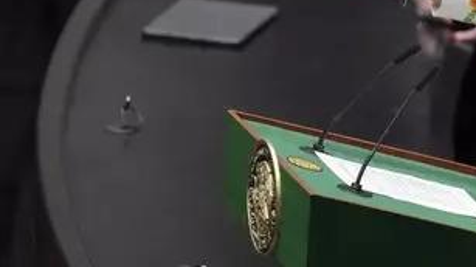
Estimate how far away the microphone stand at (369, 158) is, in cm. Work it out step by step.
Opposite edges: (439, 67), (350, 191)
Real span across the line of sight: about 25.8 cm
Apparent span = sqrt((439 - 350)^2 + (191 - 67)^2) = 153 px
Focal length: about 10320 px
Distance from the camera = focal length * real span / apparent span = 10320 * 25.8 / 153 = 1740.2 cm
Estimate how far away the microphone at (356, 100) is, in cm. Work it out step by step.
Opposite edges: (415, 44), (312, 149)
Real span across the line of sight: about 25.3 cm
Apparent span = sqrt((415 - 312)^2 + (149 - 44)^2) = 147 px
Distance from the camera = focal length * real span / apparent span = 10320 * 25.3 / 147 = 1776.2 cm
